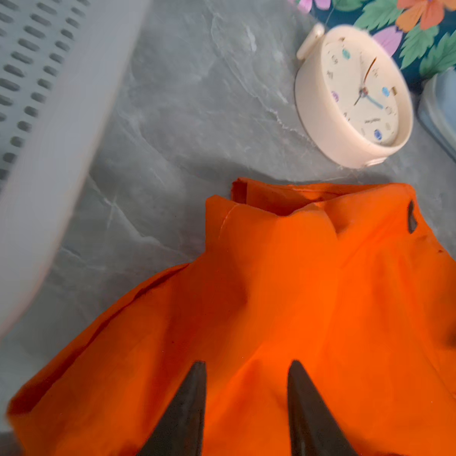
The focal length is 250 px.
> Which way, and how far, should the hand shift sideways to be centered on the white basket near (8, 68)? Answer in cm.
left: 14.1 cm
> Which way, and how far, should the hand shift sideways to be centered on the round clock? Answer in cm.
right: 10.3 cm
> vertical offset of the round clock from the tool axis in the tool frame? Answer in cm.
up: 8.6 cm
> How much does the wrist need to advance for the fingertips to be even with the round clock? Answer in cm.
roughly 21.1 cm
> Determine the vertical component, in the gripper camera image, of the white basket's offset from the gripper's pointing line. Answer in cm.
up: 10.0 cm
